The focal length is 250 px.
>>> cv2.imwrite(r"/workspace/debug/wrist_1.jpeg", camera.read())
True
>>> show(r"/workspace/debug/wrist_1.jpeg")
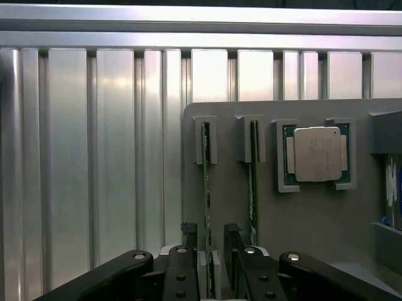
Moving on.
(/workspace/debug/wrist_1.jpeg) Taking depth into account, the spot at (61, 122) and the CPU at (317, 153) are 21.1 cm apart.
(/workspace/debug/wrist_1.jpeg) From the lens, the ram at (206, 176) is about 18.8 cm away.
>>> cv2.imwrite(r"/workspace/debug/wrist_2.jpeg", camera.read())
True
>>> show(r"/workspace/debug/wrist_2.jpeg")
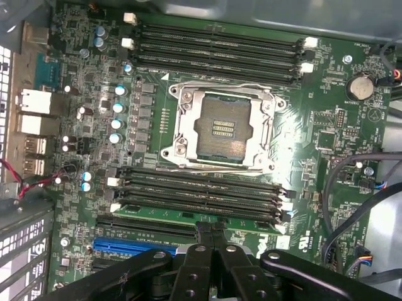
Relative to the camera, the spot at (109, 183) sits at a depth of 20.5 cm.
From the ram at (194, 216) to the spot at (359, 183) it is 15.0 cm.
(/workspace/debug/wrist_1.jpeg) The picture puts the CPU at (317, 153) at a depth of 19.5 cm.
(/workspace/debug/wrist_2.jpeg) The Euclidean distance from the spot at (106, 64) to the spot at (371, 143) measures 24.7 cm.
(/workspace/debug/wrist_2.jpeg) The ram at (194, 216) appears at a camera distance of 21.3 cm.
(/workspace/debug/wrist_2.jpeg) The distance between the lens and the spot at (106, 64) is 21.8 cm.
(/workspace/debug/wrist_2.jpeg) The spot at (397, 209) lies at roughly 22.8 cm from the camera.
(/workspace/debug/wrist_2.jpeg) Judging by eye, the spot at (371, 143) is 22.1 cm from the camera.
